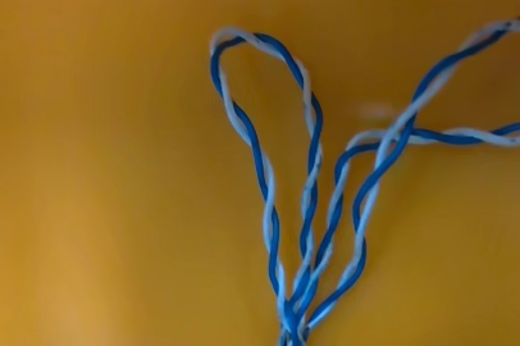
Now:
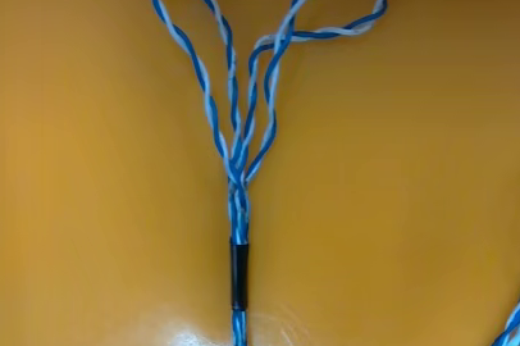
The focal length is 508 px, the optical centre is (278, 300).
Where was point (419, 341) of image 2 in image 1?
out of view
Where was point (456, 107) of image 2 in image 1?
out of view
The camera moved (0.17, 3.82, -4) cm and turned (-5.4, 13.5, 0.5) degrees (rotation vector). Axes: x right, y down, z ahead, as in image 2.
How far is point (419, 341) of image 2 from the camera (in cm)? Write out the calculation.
Same point in image 1: out of view, so can't triangulate
Estimated depth ≈ 14.8 cm
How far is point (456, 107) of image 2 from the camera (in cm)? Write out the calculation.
Same point in image 1: out of view, so can't triangulate
Estimated depth ≈ 12.6 cm
